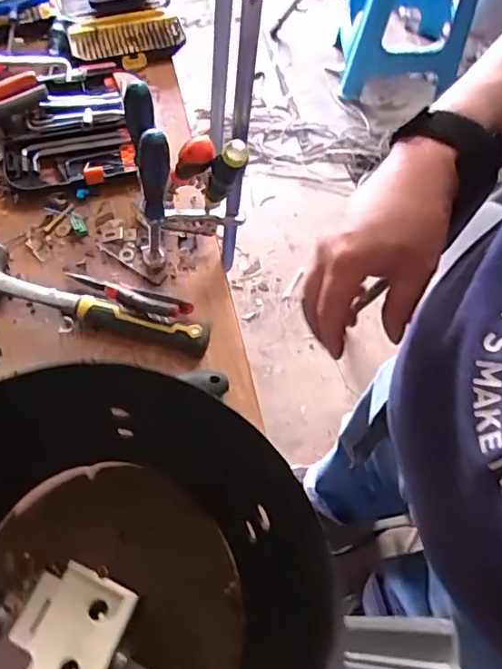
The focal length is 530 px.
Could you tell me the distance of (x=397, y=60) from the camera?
1574 mm

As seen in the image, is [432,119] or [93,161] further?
[93,161]

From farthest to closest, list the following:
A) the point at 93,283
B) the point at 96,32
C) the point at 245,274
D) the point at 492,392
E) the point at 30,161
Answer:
the point at 245,274 → the point at 96,32 → the point at 30,161 → the point at 93,283 → the point at 492,392

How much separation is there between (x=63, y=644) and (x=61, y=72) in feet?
2.371

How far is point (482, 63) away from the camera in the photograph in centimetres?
38.5

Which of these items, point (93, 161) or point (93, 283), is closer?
point (93, 283)

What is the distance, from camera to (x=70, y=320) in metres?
0.589

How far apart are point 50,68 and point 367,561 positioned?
1.154 meters

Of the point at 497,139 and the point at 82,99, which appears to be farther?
the point at 82,99

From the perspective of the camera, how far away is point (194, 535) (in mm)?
524

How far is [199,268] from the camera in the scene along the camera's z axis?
0.646 m

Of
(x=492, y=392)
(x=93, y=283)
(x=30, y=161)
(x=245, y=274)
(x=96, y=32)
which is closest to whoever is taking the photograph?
(x=492, y=392)

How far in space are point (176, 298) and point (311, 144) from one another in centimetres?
111.2

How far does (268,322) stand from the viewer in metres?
1.298

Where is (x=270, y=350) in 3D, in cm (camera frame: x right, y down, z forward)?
(3.3, 3.2, 129.2)

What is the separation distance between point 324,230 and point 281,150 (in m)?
0.311

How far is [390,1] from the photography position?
1.447m

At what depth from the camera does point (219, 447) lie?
1.625ft

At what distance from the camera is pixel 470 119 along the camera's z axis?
35.6 cm

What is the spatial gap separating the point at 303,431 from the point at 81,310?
784 mm

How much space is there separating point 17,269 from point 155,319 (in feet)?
0.652

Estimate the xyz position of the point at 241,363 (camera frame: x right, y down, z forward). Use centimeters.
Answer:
(-1.7, 2.9, 59.2)

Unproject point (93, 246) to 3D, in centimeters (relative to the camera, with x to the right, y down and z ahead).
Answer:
(-20.2, -11.3, 64.1)
